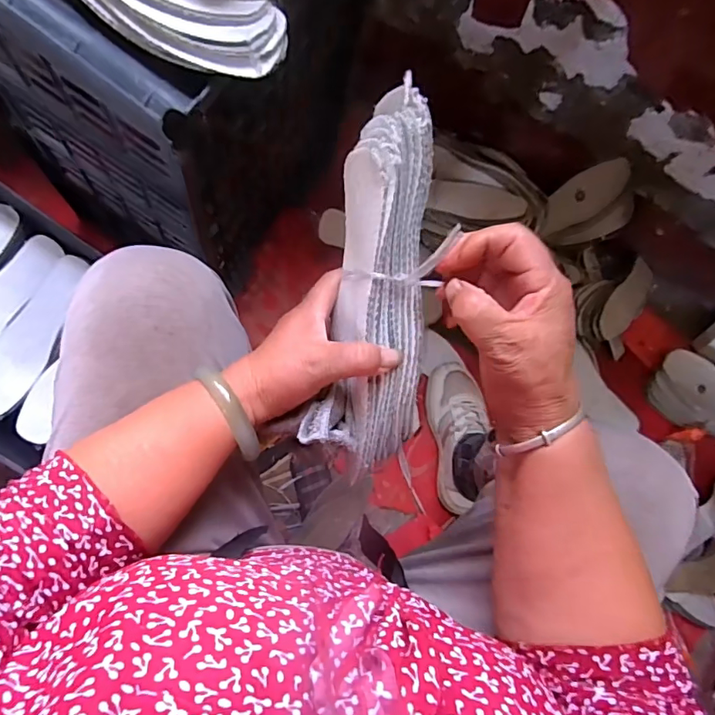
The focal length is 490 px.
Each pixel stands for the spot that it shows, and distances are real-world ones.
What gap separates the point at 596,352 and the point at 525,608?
2.230ft

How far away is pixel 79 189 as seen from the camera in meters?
0.675

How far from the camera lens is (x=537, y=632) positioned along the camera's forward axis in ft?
1.011

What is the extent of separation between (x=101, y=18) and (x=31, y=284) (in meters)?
0.425

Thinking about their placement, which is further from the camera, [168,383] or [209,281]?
[209,281]

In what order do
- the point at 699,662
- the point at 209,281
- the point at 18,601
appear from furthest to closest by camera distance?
the point at 699,662 → the point at 209,281 → the point at 18,601

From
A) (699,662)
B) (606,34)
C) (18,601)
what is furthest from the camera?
(699,662)

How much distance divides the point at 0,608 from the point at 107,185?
1.661 feet

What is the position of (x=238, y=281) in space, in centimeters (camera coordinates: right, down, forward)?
(-19.5, -11.8, 80.6)

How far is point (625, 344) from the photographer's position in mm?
958

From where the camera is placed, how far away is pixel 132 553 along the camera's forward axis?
28.6 cm

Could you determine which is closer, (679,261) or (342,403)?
(342,403)

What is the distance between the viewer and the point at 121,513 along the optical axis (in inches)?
10.93

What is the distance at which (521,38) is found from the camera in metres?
0.715

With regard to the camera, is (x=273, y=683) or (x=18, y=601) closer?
(x=273, y=683)

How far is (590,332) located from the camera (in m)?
0.827

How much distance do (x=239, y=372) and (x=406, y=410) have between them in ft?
0.383

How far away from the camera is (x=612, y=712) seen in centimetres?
27.0

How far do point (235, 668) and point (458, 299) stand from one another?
0.739 feet

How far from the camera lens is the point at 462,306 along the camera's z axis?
0.970ft

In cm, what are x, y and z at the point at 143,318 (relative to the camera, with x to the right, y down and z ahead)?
(-15.2, -2.6, 34.4)

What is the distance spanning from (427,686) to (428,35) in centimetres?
83.3

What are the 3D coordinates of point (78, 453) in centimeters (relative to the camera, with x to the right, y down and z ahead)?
(-17.5, 6.0, 28.9)
